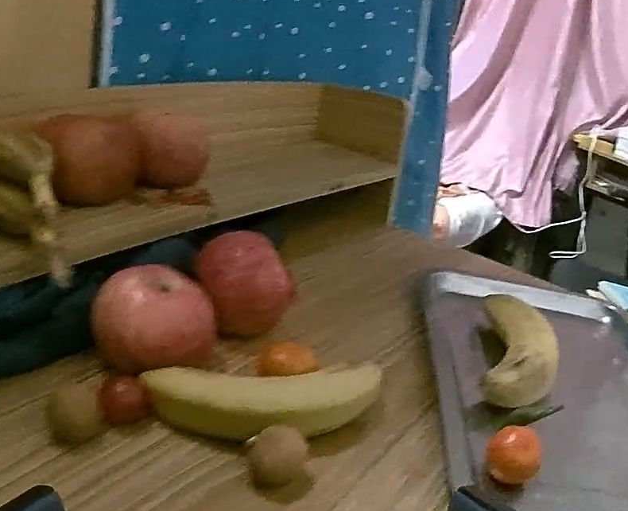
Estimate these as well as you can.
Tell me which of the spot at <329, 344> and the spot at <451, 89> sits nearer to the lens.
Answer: The spot at <329, 344>
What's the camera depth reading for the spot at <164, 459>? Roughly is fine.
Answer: 26 cm
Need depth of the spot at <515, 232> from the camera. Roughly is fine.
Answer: 224 cm
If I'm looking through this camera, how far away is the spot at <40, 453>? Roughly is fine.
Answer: 24 cm
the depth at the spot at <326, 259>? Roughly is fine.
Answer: 52 cm
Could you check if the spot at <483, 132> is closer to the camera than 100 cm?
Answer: Nope
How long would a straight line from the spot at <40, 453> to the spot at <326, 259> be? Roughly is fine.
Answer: 32 cm
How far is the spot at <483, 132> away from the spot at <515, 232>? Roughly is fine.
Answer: 43 cm
